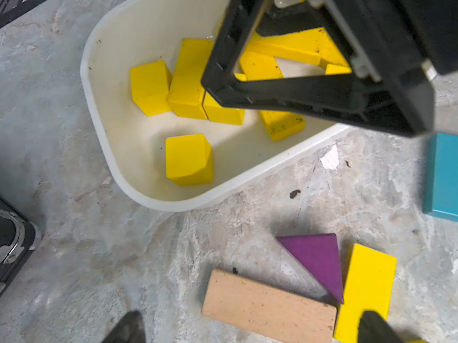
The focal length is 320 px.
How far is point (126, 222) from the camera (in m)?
0.261
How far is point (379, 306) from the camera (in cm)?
21.2
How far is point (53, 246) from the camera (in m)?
0.260
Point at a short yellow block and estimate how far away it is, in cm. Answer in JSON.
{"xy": [187, 151], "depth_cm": 23.9}
